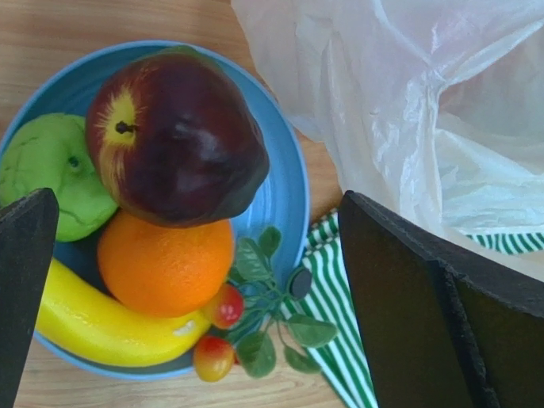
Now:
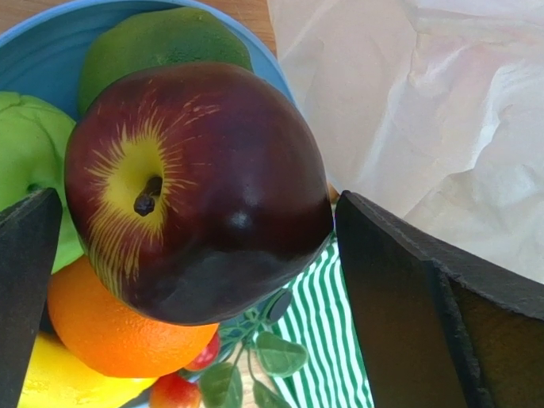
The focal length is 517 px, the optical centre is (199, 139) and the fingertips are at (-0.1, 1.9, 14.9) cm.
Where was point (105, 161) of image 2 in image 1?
[104, 117]
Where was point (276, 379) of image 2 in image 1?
[309, 349]
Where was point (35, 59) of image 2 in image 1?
[80, 97]
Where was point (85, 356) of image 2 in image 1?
[126, 299]
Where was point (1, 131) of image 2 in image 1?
[51, 125]
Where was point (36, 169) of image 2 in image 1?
[74, 146]
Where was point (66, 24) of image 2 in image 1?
[97, 69]
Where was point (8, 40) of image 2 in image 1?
[57, 80]
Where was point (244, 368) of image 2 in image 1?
[274, 334]
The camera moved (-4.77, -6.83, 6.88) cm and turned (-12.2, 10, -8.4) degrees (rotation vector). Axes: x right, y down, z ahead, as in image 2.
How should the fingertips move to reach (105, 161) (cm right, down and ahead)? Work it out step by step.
In image 1: (104, 117)
Lens distortion: small
Corrected for the turn = (104, 117) rotated by (12.2, -10, 8.4) degrees = (14, -22)
Disparity in y = -22 − 161 = -183 px
Pixels from centre = -22 − 139 = -161 px
Depth = (focal length × move down − pixels from centre × move ahead) / disparity = (517 × (-6.83) − (-161) × 6.88) / (-183) = (-3531.11 − (-1107.68)) / (-183) = -2423.43 / (-183) = 13.2 cm
Right of the camera = (x − centre x) × depth / focal length = (105 − 199) × 13.2 / 517 = -2.4 cm
Down from the camera = (y − centre y) × depth / focal length = (161 − 139) × 13.2 / 517 = 0.6 cm
From the fingertips = (right, down, depth) − fingertips = (-2.4, 0.6, 13.2) − (-0.1, 1.9, 14.9) = (-2.3, -1.3, -1.7) cm
Would closing now pinch that exact spot? no
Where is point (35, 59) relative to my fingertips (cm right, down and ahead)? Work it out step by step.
In image 1: (80, 97)
Lens distortion: small
Corrected for the turn = (80, 97) rotated by (12.2, -10, 8.4) degrees = (-11, -50)
Disparity in y = -50 − 59 = -109 px
Pixels from centre = -50 − 139 = -189 px
Depth = (focal length × move down − pixels from centre × move ahead) / disparity = (517 × (-6.83) − (-189) × 6.88) / (-109) = (-3531.11 − (-1300.32)) / (-109) = -2230.79 / (-109) = 20.5 cm
Right of the camera = (x − centre x) × depth / focal length = (35 − 199) × 20.5 / 517 = -6.5 cm
Down from the camera = (y − centre y) × depth / focal length = (59 − 139) × 20.5 / 517 = -3.2 cm
From the fingertips = (right, down, depth) − fingertips = (-6.5, -3.2, 20.5) − (-0.1, 1.9, 14.9) = (-6.4, -5.1, 5.6) cm
Would closing now pinch that exact spot? no
